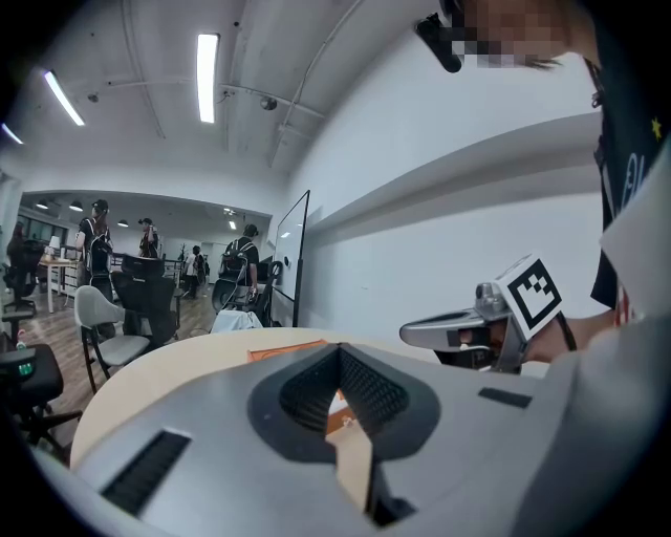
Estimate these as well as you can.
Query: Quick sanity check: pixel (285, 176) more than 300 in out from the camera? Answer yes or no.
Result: No
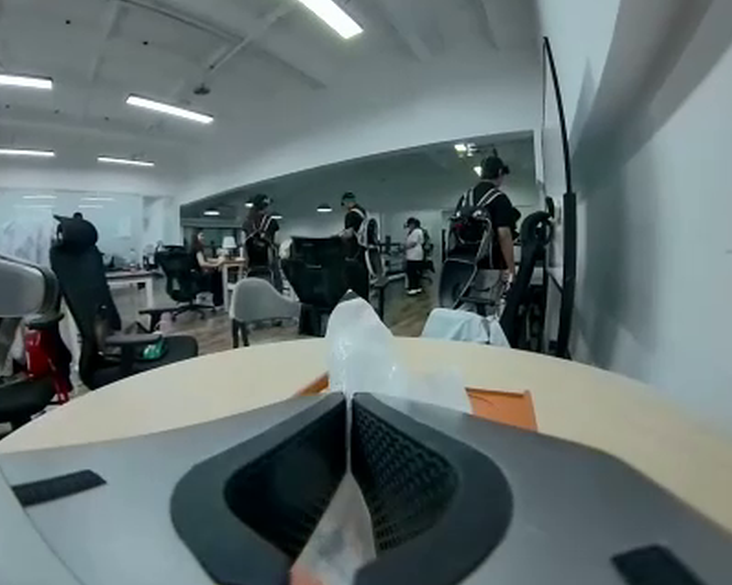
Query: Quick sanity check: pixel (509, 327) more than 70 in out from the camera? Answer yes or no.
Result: No
